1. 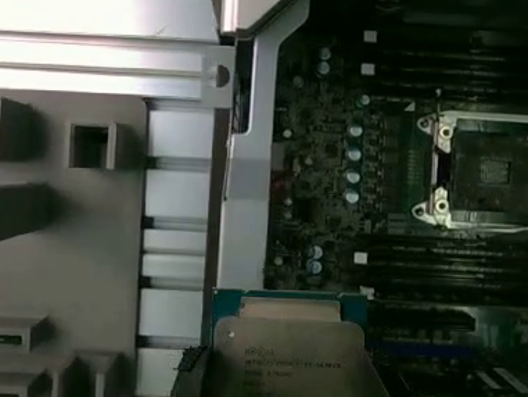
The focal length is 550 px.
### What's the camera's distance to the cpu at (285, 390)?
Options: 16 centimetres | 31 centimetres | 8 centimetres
16 centimetres

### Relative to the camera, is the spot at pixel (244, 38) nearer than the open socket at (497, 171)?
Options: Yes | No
Yes

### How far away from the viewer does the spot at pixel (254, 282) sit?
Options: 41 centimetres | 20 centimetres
20 centimetres

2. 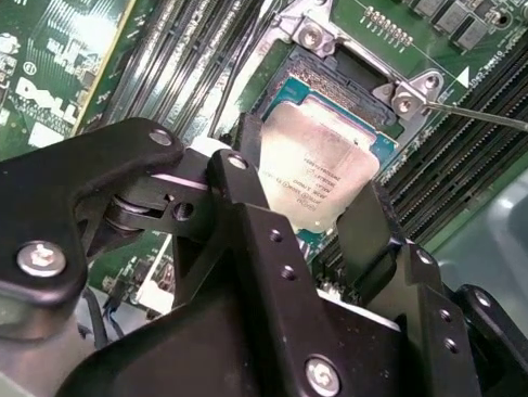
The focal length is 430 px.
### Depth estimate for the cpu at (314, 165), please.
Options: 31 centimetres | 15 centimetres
15 centimetres

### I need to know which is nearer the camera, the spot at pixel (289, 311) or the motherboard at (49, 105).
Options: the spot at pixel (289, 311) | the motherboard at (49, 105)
the spot at pixel (289, 311)

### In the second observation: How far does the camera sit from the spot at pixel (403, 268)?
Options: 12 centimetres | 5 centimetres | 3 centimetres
12 centimetres

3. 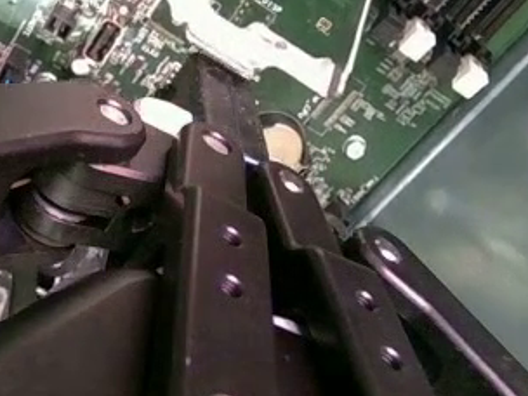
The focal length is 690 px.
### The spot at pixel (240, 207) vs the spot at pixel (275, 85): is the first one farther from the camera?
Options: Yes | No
No

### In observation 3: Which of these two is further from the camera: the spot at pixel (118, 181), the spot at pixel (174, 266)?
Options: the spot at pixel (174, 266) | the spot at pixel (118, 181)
the spot at pixel (118, 181)

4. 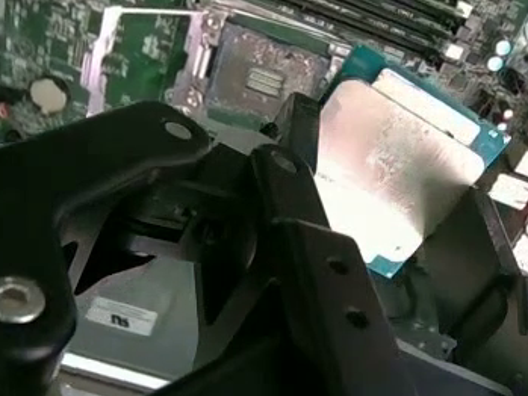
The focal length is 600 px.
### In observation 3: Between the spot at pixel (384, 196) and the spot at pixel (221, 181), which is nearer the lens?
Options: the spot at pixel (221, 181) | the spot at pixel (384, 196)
the spot at pixel (221, 181)

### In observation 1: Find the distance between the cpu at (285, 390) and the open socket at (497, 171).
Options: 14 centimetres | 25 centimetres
25 centimetres

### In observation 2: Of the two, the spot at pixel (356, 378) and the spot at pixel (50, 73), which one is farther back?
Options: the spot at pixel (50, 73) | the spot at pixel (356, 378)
the spot at pixel (50, 73)

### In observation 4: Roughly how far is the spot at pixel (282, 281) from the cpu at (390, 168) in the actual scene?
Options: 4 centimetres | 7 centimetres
7 centimetres

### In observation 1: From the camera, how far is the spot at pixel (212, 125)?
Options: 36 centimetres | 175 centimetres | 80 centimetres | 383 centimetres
36 centimetres

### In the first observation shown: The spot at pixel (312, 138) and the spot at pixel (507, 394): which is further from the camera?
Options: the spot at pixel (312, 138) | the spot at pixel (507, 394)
the spot at pixel (312, 138)

